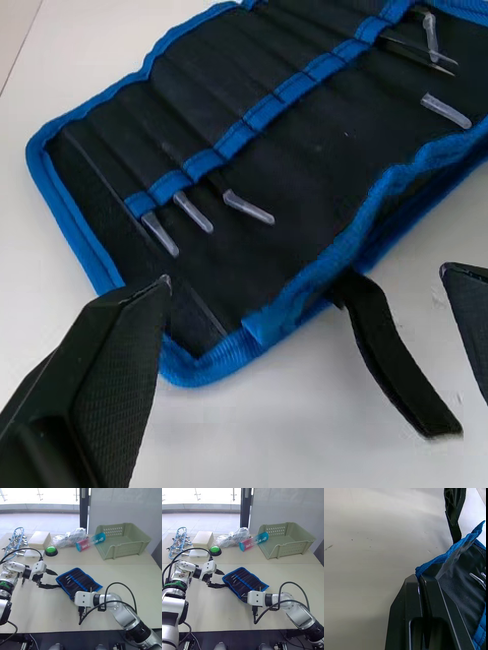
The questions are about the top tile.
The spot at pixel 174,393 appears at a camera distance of 13.5 cm.
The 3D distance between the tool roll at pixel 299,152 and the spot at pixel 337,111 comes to 2.9 cm.
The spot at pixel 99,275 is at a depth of 15.8 cm.
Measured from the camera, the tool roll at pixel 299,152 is 16.6 cm away.
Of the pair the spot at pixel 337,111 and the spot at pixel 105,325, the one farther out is the spot at pixel 337,111.
